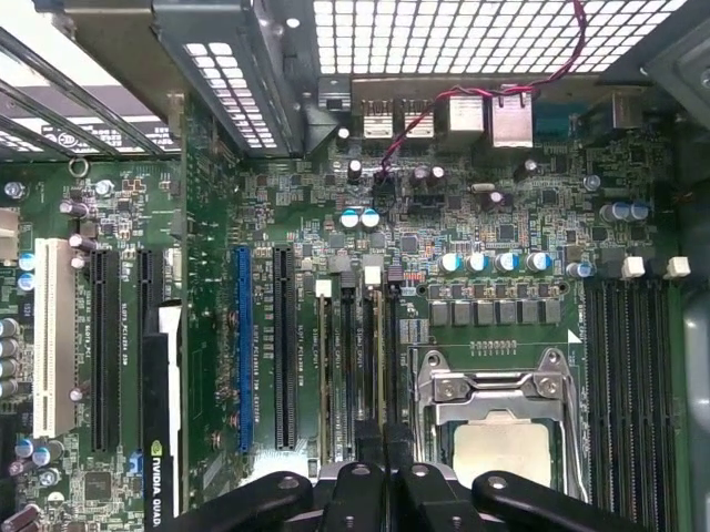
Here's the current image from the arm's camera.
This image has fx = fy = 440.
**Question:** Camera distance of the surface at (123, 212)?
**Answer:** roughly 204 millimeters

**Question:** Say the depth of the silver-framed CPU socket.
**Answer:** roughly 195 millimeters

